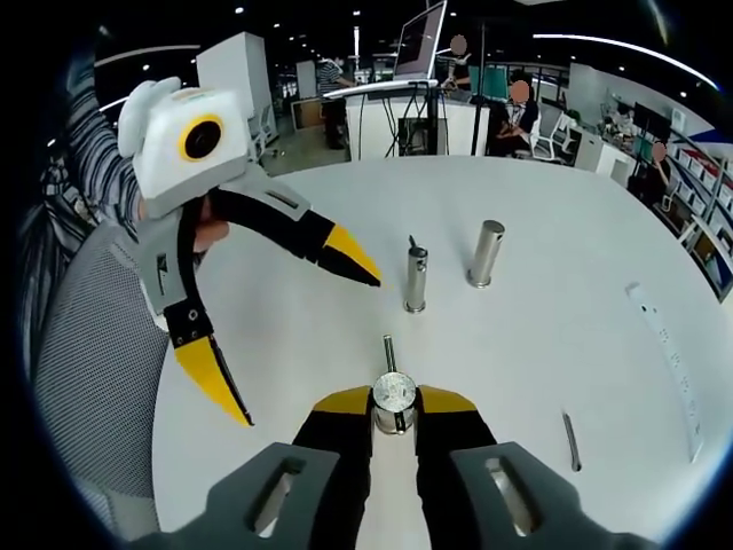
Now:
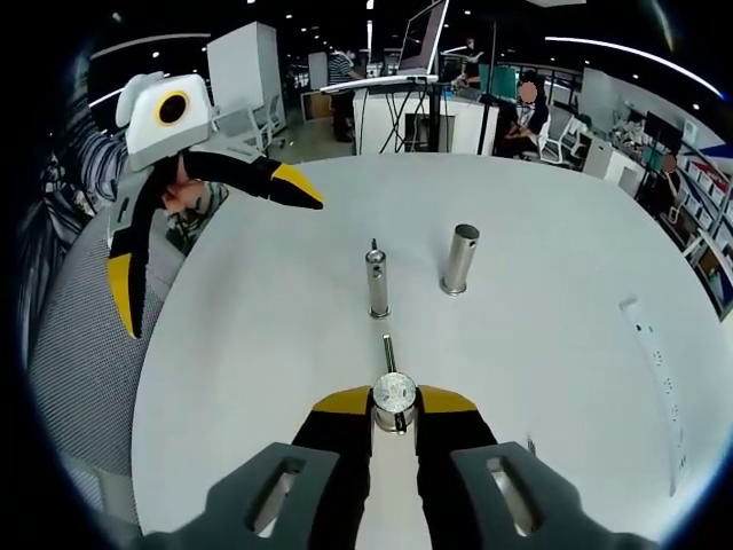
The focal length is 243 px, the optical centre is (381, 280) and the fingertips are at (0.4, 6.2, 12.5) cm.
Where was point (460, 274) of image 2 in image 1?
[487, 267]
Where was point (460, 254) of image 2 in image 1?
[488, 248]
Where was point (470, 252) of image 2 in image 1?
[496, 246]
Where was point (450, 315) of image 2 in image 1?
[477, 307]
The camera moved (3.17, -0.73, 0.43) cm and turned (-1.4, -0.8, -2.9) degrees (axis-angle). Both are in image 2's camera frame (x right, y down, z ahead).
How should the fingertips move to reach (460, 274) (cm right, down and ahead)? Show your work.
In image 1: (487, 267)
Lens distortion: too large to triangulate
Depth by eye ≈ 19.7 cm
Right of the camera ≈ 6.7 cm
Down from the camera ≈ -0.5 cm
Offset = (right, down, depth) - fingertips = (6.7, -0.5, 19.7) - (0.4, 6.2, 12.5) = (6.3, -6.7, 7.2) cm
Would closing now pinch that exact spot? no
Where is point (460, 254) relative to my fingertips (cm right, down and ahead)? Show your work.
In image 1: (488, 248)
Lens distortion: too large to triangulate
Depth by eye ≈ 18.3 cm
Right of the camera ≈ 6.2 cm
Down from the camera ≈ -2.0 cm
Offset = (right, down, depth) - fingertips = (6.2, -2.0, 18.3) - (0.4, 6.2, 12.5) = (5.8, -8.2, 5.8) cm
Would closing now pinch that exact spot? no
